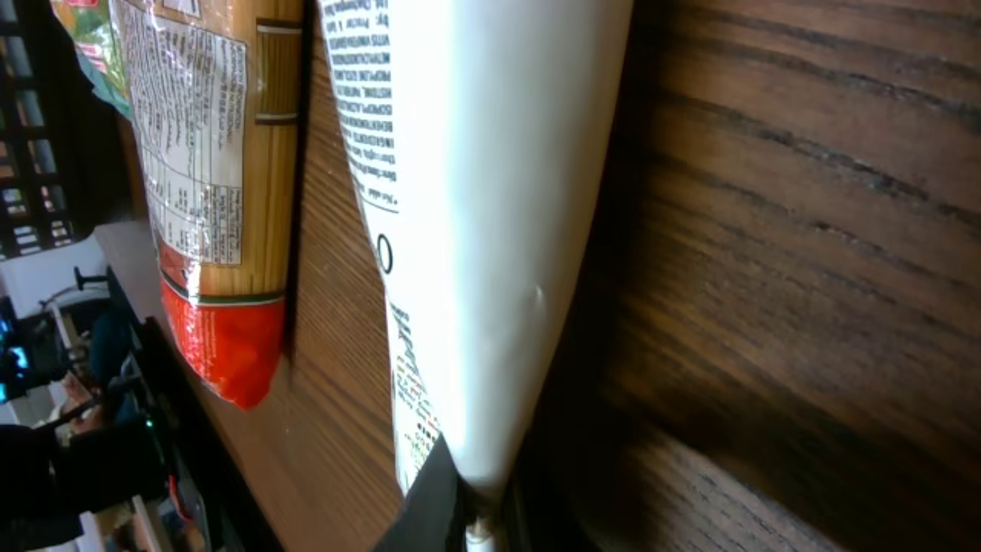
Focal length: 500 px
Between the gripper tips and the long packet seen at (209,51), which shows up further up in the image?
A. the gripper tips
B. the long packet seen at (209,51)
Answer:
B. the long packet seen at (209,51)
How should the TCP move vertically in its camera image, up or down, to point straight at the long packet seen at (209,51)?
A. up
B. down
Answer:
A. up
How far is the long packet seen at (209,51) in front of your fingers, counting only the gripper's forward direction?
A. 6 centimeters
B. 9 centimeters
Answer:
B. 9 centimeters
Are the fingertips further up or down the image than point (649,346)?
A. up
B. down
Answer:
B. down
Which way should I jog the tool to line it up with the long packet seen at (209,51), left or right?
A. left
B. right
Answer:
A. left
